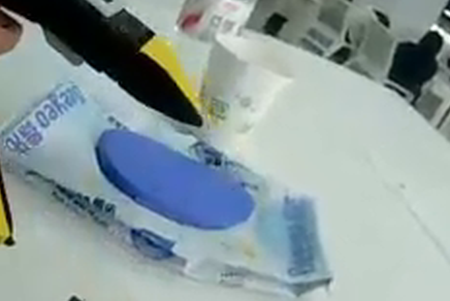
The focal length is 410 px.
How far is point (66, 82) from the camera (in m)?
0.27
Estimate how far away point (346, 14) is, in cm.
305.1
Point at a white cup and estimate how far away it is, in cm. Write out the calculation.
Pixel: (247, 70)
Edges: (204, 81), (274, 98)
Size in the image = sqrt((274 - 204)**2 + (98 - 81)**2) = 72 px
True size ~ 5.5 cm
Depth = focal length * true size / size in the image = 410 * 5.5 / 72 = 31.3 cm
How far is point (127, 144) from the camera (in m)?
0.27
